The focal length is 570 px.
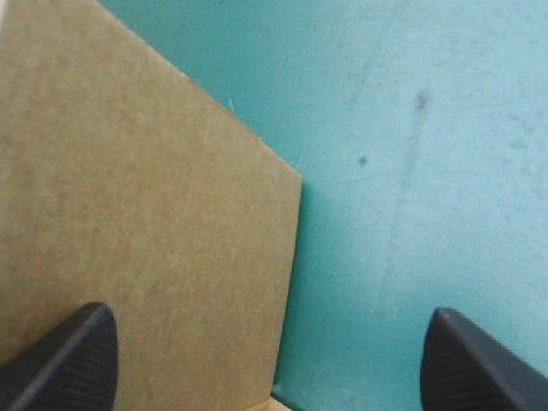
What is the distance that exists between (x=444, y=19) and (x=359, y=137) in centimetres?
6.7

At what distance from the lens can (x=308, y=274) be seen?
0.267 meters

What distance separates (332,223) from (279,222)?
39 millimetres

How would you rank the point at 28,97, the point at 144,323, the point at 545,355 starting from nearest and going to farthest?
the point at 28,97
the point at 144,323
the point at 545,355

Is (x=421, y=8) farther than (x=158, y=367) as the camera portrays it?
Yes

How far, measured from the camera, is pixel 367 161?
0.267 metres

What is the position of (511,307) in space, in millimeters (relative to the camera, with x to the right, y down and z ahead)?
(97, 42, 237)

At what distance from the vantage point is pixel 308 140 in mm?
277

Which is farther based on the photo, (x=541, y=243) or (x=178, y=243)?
(x=541, y=243)

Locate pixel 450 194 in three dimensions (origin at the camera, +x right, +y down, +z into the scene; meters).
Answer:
(0.078, -0.005, 0.253)

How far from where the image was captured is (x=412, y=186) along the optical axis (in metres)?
0.259

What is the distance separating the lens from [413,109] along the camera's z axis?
26.4 cm

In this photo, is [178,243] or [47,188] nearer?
[47,188]

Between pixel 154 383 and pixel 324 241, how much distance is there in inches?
5.07

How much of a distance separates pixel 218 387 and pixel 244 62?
166mm

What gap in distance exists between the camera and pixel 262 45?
0.956 ft

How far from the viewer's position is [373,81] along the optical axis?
27.2 cm

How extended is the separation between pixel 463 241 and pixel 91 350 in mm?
184

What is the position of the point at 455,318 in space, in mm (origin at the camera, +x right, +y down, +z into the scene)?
(36, 22, 114)

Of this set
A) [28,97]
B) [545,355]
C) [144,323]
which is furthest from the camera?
[545,355]

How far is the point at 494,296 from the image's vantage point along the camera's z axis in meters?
0.240

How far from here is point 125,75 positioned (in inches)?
4.86

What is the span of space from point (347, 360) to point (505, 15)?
0.170 metres
